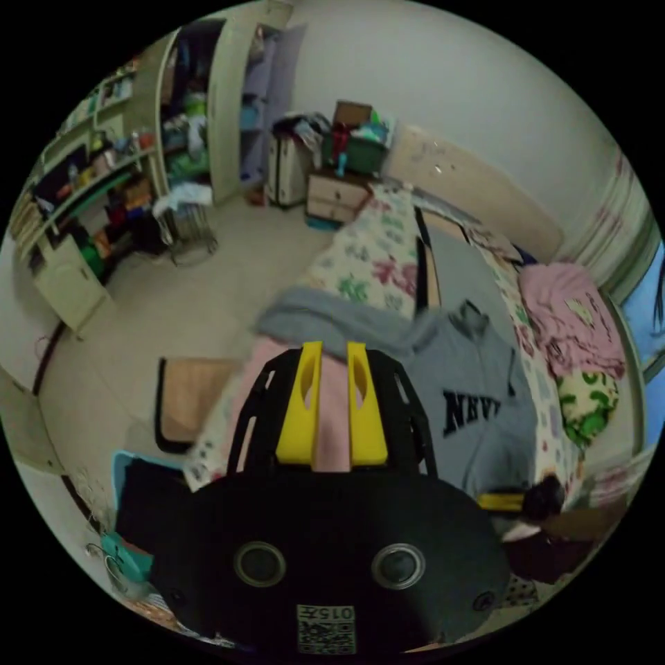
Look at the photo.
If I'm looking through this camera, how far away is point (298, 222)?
2.03 meters
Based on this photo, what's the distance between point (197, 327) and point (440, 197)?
2.84 meters
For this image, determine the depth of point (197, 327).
1.20 meters
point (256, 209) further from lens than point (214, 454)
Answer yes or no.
Yes
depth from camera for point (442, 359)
0.63 meters
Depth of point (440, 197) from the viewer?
1.76 meters
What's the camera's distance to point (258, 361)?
0.49 meters
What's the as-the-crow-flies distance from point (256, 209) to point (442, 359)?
2.68 meters
